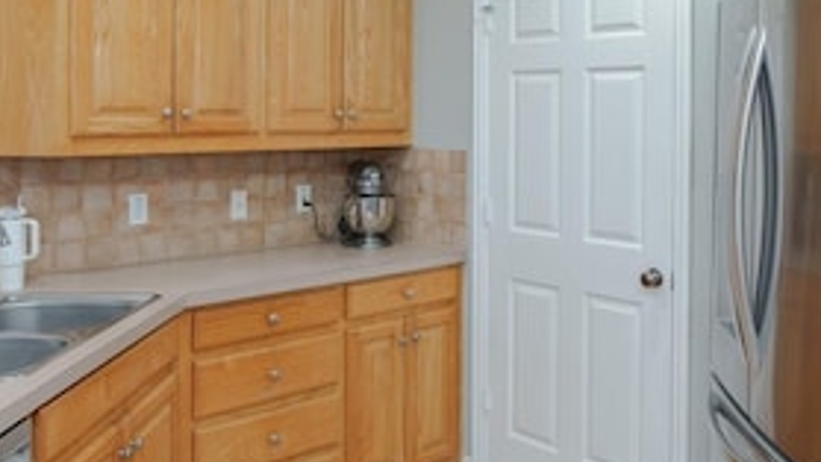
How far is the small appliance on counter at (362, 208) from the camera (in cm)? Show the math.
Opposite edges: (376, 161), (359, 247)
Actual size ≈ 35.9 cm
Size in pixels = √((376 - 359)² + (247 - 161)²) = 88 px
Focal length ≈ 830 px
Distance from the camera = focal length · actual size / size in pixels = 830 · 35.9 / 88 = 338.6 cm
